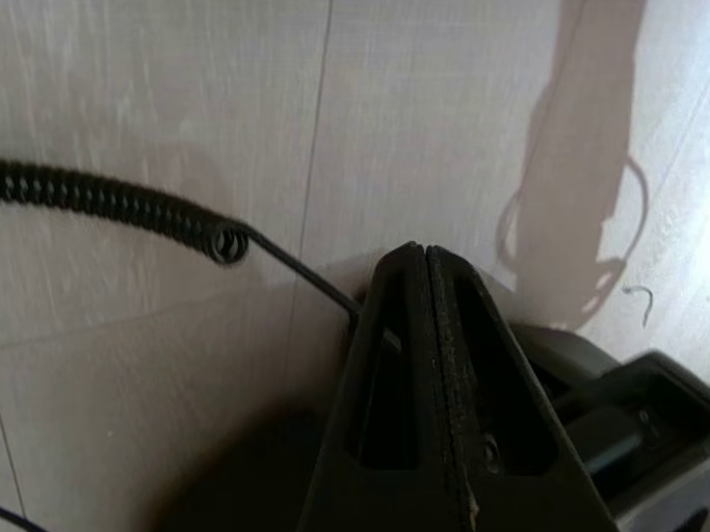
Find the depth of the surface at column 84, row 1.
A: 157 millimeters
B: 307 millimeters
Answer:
B
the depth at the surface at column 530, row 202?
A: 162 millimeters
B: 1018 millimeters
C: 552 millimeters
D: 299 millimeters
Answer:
C
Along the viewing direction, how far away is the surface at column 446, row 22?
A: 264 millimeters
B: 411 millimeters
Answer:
B
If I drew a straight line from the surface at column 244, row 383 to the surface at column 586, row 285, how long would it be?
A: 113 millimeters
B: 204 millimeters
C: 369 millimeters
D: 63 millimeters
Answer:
C
